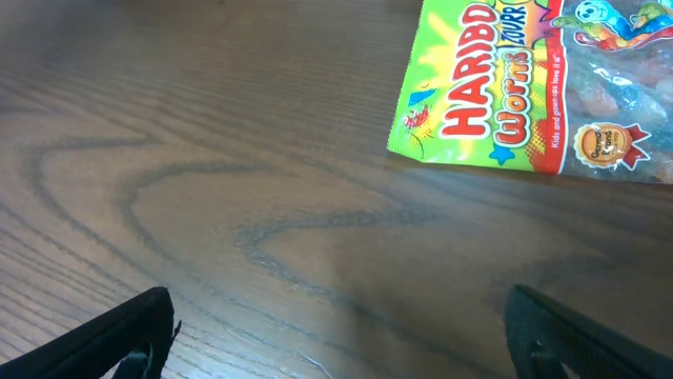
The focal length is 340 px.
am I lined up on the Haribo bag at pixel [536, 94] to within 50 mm No.
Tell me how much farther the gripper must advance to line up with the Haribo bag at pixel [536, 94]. 11.8 cm.
